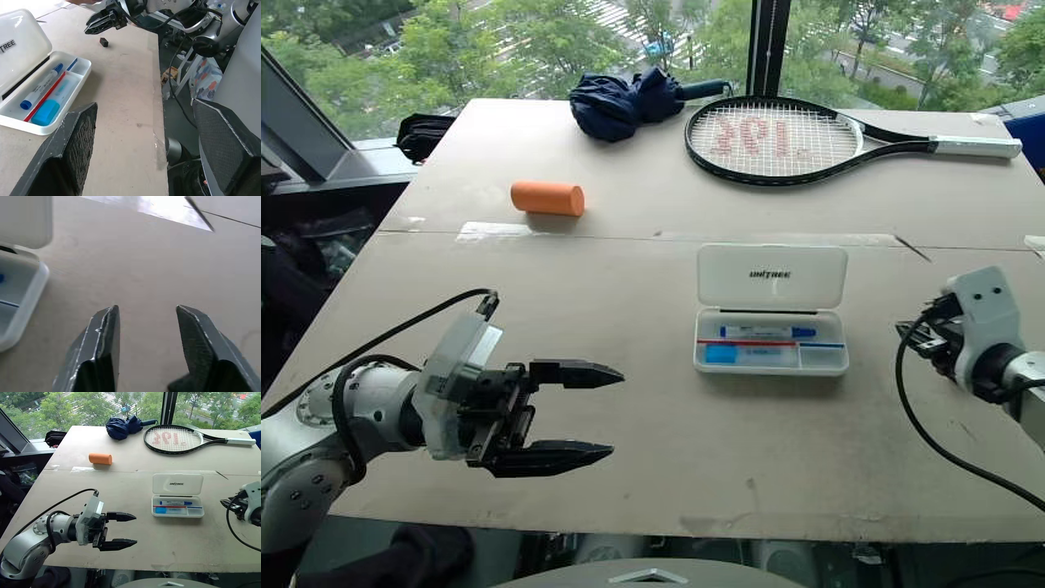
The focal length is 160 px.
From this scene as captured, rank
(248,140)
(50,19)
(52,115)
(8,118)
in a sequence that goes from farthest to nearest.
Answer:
1. (50,19)
2. (52,115)
3. (8,118)
4. (248,140)

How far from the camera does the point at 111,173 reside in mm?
197

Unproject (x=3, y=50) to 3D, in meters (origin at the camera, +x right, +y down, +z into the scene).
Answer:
(-0.184, -0.069, 0.229)

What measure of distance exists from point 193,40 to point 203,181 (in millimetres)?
294

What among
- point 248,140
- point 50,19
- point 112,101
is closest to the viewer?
point 248,140

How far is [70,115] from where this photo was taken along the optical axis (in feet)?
0.246

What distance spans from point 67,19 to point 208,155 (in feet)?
1.863

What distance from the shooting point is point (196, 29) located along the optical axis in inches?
13.77

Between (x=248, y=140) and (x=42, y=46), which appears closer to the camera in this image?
(x=248, y=140)

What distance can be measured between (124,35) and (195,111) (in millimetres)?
514

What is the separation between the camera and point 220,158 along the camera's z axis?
0.235 ft

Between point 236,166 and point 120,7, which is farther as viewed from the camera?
point 120,7

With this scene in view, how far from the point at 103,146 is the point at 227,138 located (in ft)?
0.590

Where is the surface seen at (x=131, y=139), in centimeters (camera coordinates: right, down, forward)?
(0.1, 6.2, 24.5)

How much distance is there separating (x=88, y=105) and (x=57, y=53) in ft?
0.963

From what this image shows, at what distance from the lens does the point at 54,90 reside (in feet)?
0.871

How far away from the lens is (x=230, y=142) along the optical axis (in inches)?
2.57

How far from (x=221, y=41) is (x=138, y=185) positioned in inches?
12.62

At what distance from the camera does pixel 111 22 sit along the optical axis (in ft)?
1.029

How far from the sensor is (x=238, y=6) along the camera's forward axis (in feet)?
0.942

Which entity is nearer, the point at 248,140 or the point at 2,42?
the point at 248,140

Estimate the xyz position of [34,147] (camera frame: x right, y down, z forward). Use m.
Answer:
(-0.116, 0.059, 0.191)

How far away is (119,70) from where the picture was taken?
381 millimetres
